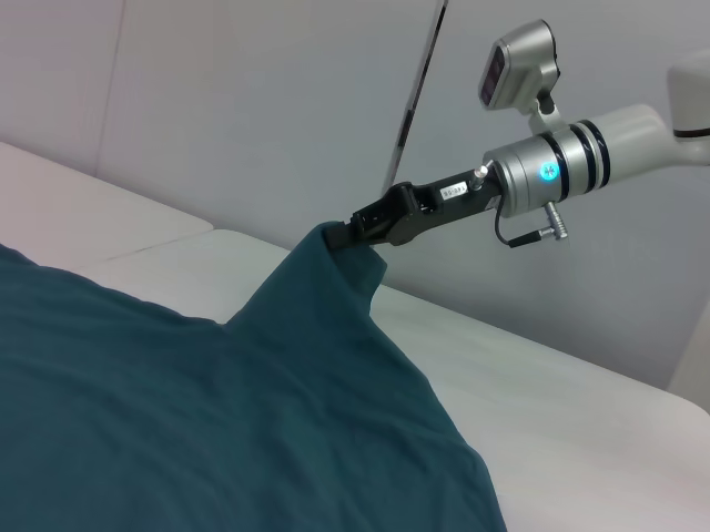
How far back from the lens is point (551, 466) in millimetres? A rough figure will do.
Answer:
492 millimetres
Estimate depth: point (67, 311). Measure in millimetres. A rough figure will do.
Answer:
498 millimetres
Can you tell me which is farther away, point (146, 184) or point (591, 174)?
Answer:
Point (146, 184)
What's the length of the vector from point (146, 184) to point (518, 206) in millimetres? A rough figure will do.
Answer:
540 millimetres
From the camera, how far is point (560, 387) in millimetres? A rough figure will do.
Answer:
644 millimetres
